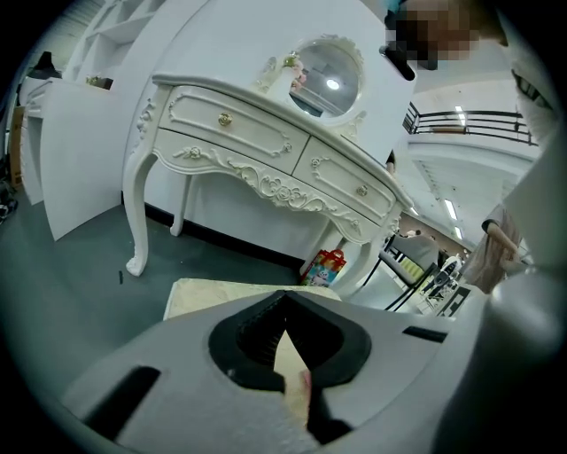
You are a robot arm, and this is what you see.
### Would you say the white dressing table at (266,151) lies more than 6 inches from where the camera is?
yep

### Compute the depth of the spot at (392,191) in camera coordinates. Report lengths in inches.
14.6 inches

### Taking depth into account, what's the distance between the white dressing table at (266,151) and the spot at (179,270), in inches?
27.3 inches

### Does the gap between the lens and the spot at (327,227) exceed 20 inches?
yep

### dist the spot at (267,245) to the spot at (330,253), in inches?
16.6 inches

### Is the spot at (306,263) in excess of 60 inches from the lens?
nope

